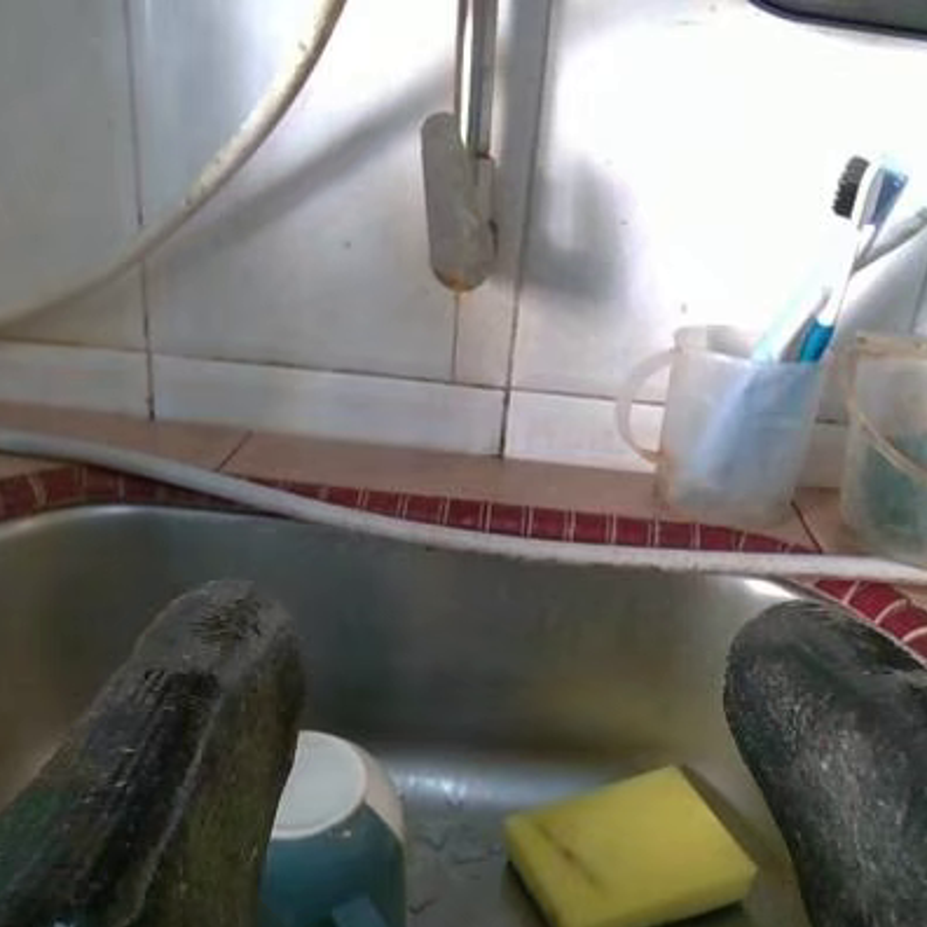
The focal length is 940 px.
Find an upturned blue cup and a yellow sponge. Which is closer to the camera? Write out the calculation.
Upturned blue cup: pixel (333, 867), depth: about 33.4 cm
Yellow sponge: pixel (630, 857), depth: about 42.5 cm
Depths: 33.4 < 42.5
Closer: upturned blue cup
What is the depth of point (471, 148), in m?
0.41
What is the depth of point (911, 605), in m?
0.39
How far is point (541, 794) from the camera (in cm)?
47.2
